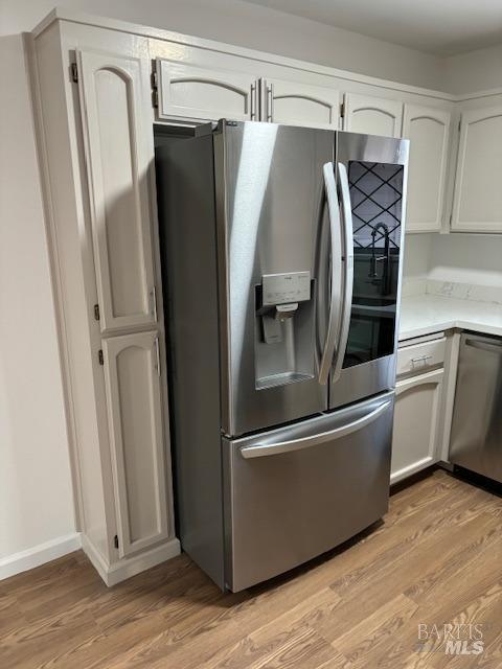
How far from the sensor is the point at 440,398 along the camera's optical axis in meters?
2.67

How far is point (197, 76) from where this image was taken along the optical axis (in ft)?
5.79

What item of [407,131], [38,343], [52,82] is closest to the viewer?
[52,82]

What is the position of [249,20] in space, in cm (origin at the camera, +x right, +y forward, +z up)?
(-1, 226, 143)

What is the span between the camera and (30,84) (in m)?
1.75

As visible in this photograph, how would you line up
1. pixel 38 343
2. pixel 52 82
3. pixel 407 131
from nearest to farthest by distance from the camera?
pixel 52 82
pixel 38 343
pixel 407 131

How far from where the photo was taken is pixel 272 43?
2.35m

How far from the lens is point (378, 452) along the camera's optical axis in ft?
7.19

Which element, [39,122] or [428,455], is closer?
[39,122]

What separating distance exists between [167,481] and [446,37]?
2692 millimetres

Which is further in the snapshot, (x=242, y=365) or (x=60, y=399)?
(x=60, y=399)

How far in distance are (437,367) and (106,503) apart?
1.74 metres

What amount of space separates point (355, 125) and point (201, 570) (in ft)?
6.90

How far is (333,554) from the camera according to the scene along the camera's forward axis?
7.20ft

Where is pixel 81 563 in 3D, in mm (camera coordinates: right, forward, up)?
(-735, 2150, -993)

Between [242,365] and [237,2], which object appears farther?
[237,2]

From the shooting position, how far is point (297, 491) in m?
1.92

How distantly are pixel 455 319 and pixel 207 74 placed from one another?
5.56 ft

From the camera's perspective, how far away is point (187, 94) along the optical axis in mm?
1771

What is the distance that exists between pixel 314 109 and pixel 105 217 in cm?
105

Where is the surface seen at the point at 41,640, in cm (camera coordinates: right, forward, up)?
(-75, 178, -109)

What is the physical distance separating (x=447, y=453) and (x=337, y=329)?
1382mm

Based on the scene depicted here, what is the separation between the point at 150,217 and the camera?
1.81m
